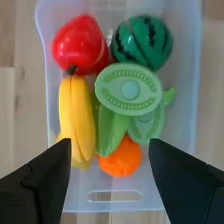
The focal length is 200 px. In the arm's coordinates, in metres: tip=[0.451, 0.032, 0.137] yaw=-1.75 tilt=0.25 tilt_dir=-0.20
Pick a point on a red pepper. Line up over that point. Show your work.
Red pepper: at (79, 43)
Where the gripper would land: (106, 124)
Gap right in the picture ≈ -0.027 m
Gap up in the picture ≈ 0.080 m
Picture right, in the arm's axes = (cos(yaw), sin(yaw)) = (cos(-1.75), sin(-1.75)) = (-0.178, -0.984)
Picture up, in the arm's axes = (-sin(yaw), cos(yaw)) = (0.984, -0.178)
Move = gap right * picture right + gap up * picture up = -0.027 * (-0.178, -0.984) + 0.080 * (0.984, -0.178) = (0.084, 0.012) m
Target = tip + move = (0.451, 0.032) + (0.084, 0.012) = (0.535, 0.044) m
Distance to move = sqrt(0.084^2 + 0.012^2) = 0.085 m
Lined up before the move (within 0.02 m)? 0.085 >= 0.02, so no
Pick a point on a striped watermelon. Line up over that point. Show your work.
Striped watermelon: at (142, 40)
Where the gripper would land: (106, 124)
Gap right in the picture ≈ 0.035 m
Gap up in the picture ≈ 0.082 m
Picture right, in the arm's axes = (cos(yaw), sin(yaw)) = (cos(-1.75), sin(-1.75)) = (-0.178, -0.984)
Picture up, in the arm's axes = (-sin(yaw), cos(yaw)) = (0.984, -0.178)
Move = gap right * picture right + gap up * picture up = 0.035 * (-0.178, -0.984) + 0.082 * (0.984, -0.178) = (0.074, -0.049) m
Target = tip + move = (0.451, 0.032) + (0.074, -0.049) = (0.525, -0.017) m
Distance to move = sqrt(0.074^2 + (-0.049)^2) = 0.089 m
Lined up before the move (within 0.02 m)? 0.089 >= 0.02, so no
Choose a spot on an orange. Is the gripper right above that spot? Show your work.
Orange: at (119, 161)
Where the gripper would land: (106, 124)
Gap right in the picture ≈ 0.016 m
Gap up in the picture ≈ -0.045 m
Picture right, in the arm's axes = (cos(yaw), sin(yaw)) = (cos(-1.75), sin(-1.75)) = (-0.178, -0.984)
Picture up, in the arm's axes = (-sin(yaw), cos(yaw)) = (0.984, -0.178)
Move = gap right * picture right + gap up * picture up = 0.016 * (-0.178, -0.984) + (-0.045) * (0.984, -0.178) = (-0.047, -0.008) m
Target = tip + move = (0.451, 0.032) + (-0.047, -0.008) = (0.404, 0.024) m
Distance to move = sqrt((-0.047)^2 + (-0.008)^2) = 0.048 m
Lined up (within 0.02 m)? 0.048 >= 0.02, so no
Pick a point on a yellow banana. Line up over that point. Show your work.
Yellow banana: at (76, 118)
Where the gripper would land: (106, 124)
Gap right in the picture ≈ -0.029 m
Gap up in the picture ≈ 0.007 m
Picture right, in the arm's axes = (cos(yaw), sin(yaw)) = (cos(-1.75), sin(-1.75)) = (-0.178, -0.984)
Picture up, in the arm's axes = (-sin(yaw), cos(yaw)) = (0.984, -0.178)
Move = gap right * picture right + gap up * picture up = -0.029 * (-0.178, -0.984) + 0.007 * (0.984, -0.178) = (0.012, 0.027) m
Target = tip + move = (0.451, 0.032) + (0.012, 0.027) = (0.463, 0.059) m
Distance to move = sqrt(0.012^2 + 0.027^2) = 0.030 m
Lined up before the move (within 0.02 m)? 0.030 >= 0.02, so no
